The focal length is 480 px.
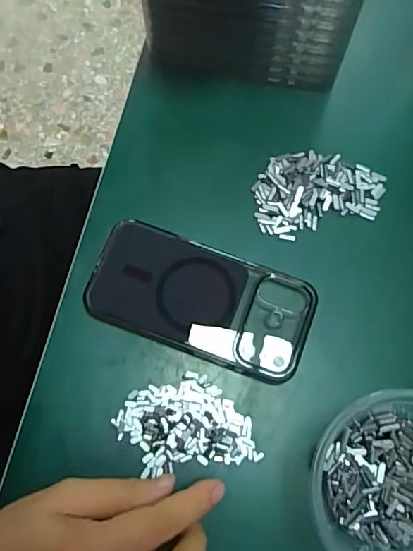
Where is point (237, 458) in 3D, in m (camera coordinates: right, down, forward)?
(0.020, 0.118, 0.298)

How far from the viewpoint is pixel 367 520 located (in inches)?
11.00

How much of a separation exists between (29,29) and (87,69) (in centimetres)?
19.1

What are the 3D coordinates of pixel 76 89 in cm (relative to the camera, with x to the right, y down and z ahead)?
(-34.4, -48.6, 128.9)

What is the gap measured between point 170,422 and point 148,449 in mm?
22

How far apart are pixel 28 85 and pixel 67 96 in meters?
0.110

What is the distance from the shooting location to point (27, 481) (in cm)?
28.3

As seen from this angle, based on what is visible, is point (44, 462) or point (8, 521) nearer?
point (8, 521)

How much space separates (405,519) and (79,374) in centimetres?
22.3

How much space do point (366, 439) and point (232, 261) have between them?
0.144m

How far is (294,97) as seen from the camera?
1.287 feet

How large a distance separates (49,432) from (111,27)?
4.303 feet

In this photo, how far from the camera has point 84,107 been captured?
4.195 ft

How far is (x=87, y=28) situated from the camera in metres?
1.341

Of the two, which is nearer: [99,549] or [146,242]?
[99,549]

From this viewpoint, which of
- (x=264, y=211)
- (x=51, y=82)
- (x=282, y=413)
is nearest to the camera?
(x=282, y=413)

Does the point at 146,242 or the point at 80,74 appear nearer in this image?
the point at 146,242

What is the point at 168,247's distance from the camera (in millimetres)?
335

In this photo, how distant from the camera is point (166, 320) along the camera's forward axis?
317 millimetres

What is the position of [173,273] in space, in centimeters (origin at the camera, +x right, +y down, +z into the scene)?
(-2.3, 0.0, 32.9)

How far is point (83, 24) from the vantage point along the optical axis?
134.0 cm

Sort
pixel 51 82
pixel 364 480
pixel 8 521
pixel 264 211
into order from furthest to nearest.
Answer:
pixel 51 82
pixel 264 211
pixel 364 480
pixel 8 521

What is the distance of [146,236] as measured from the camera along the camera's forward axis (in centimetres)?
33.6
